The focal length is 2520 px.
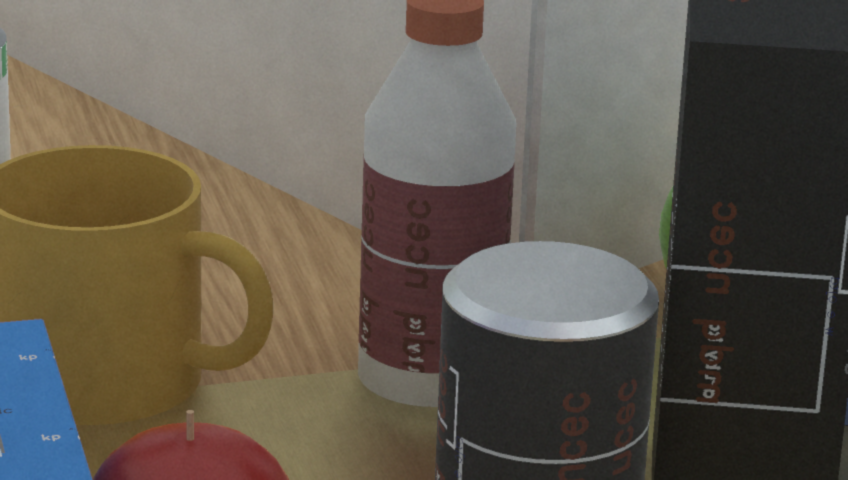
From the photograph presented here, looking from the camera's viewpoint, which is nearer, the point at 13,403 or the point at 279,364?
the point at 13,403

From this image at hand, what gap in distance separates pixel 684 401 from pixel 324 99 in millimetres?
326

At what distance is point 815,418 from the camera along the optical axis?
35.51 inches

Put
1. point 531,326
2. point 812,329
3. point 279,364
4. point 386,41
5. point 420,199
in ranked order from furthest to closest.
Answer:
point 386,41 > point 279,364 > point 420,199 > point 812,329 > point 531,326

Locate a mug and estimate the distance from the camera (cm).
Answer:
[119,276], 96.3 cm

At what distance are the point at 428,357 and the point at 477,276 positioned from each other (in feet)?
0.471

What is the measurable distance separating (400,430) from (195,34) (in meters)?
0.319

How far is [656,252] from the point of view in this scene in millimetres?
1151

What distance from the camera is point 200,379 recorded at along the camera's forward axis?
1.024m

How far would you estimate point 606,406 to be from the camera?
846mm

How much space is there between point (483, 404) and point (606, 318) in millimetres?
51

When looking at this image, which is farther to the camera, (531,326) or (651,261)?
(651,261)

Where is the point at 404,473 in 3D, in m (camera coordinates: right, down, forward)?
(-0.007, 0.089, 0.960)

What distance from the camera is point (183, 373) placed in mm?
1003

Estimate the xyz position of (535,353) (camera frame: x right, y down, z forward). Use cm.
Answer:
(3.7, 3.7, 83.2)

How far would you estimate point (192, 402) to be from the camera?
100.7cm

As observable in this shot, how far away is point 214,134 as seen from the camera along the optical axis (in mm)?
1246

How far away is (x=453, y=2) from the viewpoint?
38.22 inches
